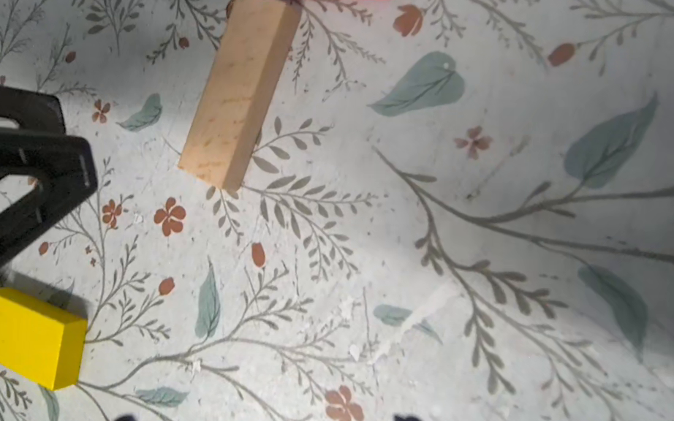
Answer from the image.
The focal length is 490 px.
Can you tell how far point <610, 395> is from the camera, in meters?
0.167 m
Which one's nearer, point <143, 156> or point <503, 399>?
Point <503, 399>
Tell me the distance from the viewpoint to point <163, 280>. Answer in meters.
0.220 m
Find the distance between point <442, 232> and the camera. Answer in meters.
0.182 m
